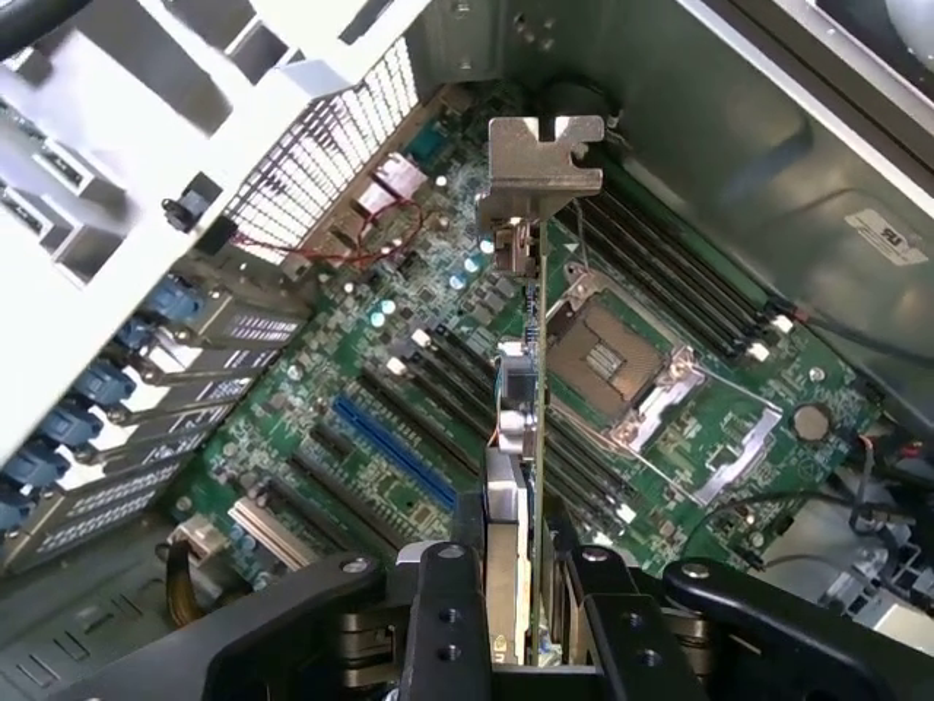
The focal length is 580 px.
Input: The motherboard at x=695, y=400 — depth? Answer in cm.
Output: It's roughly 32.6 cm from the lens.
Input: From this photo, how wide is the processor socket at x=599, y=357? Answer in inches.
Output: Somewhere near 2.6 in.
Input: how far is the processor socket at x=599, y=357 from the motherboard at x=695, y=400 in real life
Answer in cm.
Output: Straight line: 6.1 cm.
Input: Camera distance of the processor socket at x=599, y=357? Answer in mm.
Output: 326 mm or so.
